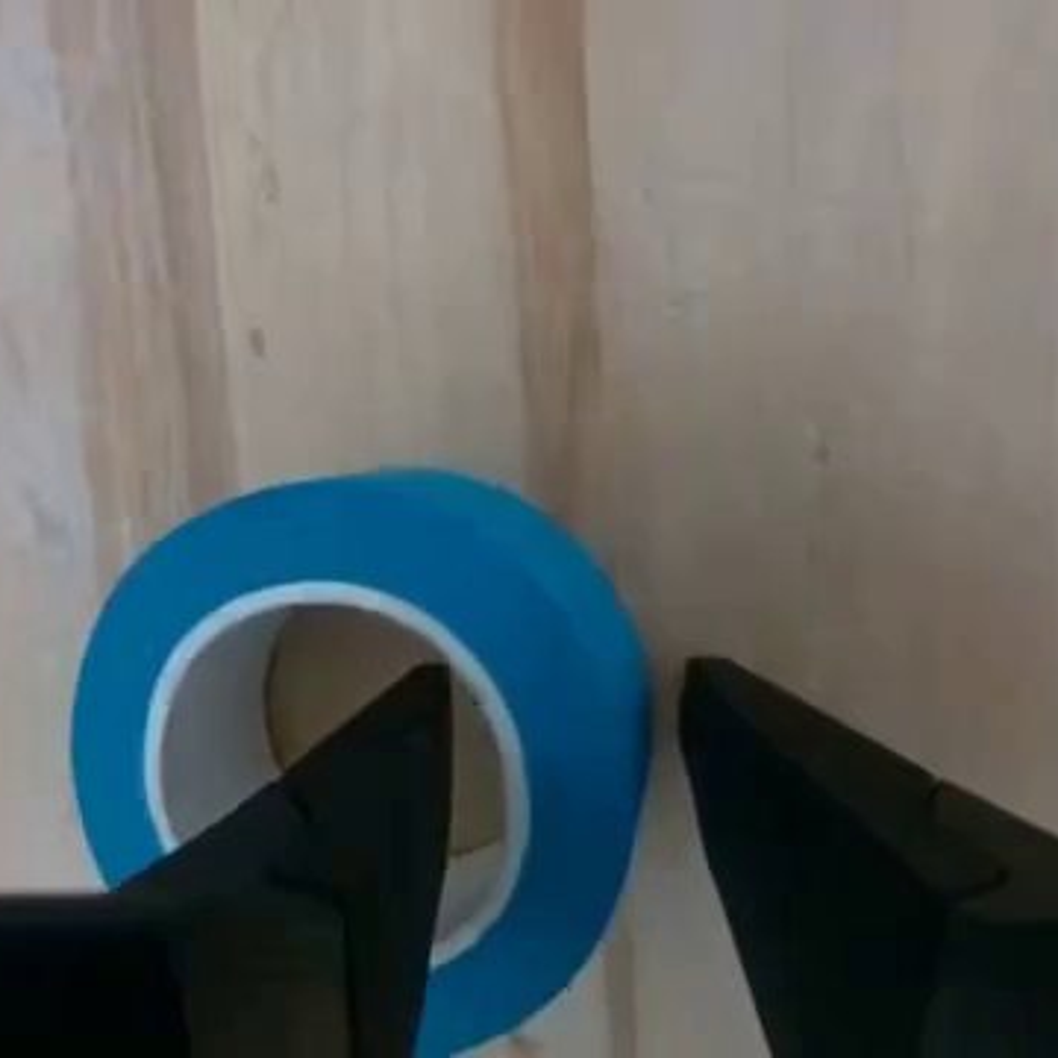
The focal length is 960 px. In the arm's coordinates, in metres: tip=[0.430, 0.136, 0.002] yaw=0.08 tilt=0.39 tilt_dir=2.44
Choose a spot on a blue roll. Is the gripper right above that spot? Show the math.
Blue roll: at (418, 545)
Where the gripper would land: (569, 698)
Offset right in the image ≈ -0.011 m
Offset up in the image ≈ 0.019 m
Image right, in the arm's axes = (cos(yaw), sin(yaw)) = (cos(0.08), sin(0.08)) = (0.997, 0.080)
Image up, in the arm's axes = (-sin(yaw), cos(yaw)) = (-0.080, 0.997)
Move = offset right * image right + offset up * image up = -0.011 * (0.997, 0.080) + 0.019 * (-0.080, 0.997) = (-0.012, 0.018) m
Goal = tip + move = (0.430, 0.136) + (-0.012, 0.018) = (0.418, 0.154) m
Distance to move = sqrt((-0.012)^2 + 0.018^2) = 0.022 m
Lined up (within 0.02 m)? 0.022 >= 0.02, so no
